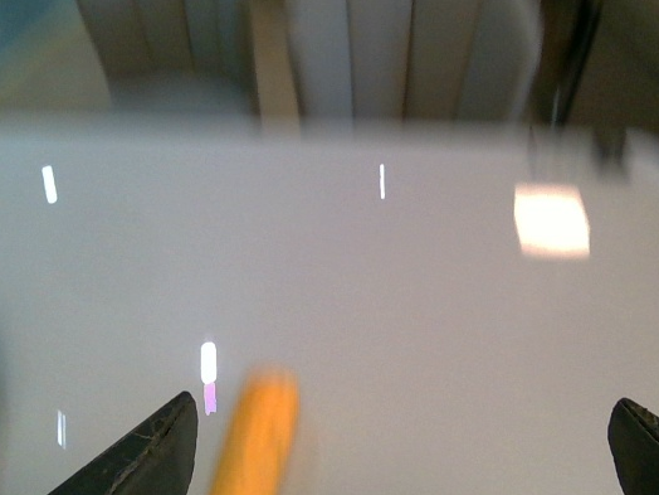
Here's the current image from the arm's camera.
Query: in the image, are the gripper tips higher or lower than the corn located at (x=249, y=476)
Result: In the image, the gripper tips appear higher than the corn located at (x=249, y=476).
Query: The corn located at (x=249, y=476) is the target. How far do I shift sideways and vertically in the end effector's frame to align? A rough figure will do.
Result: The gripper should go 8 centimeters left and 21 centimeters down.
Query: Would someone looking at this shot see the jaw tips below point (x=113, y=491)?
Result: No.
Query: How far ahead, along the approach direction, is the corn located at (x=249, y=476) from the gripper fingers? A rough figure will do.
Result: About 16 centimeters.
